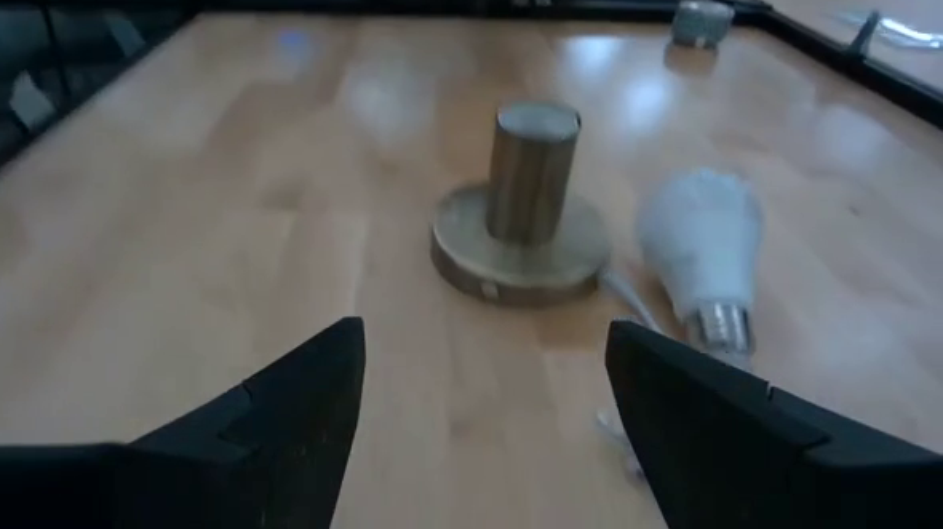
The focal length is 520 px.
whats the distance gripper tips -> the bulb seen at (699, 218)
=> approx. 7.3 inches
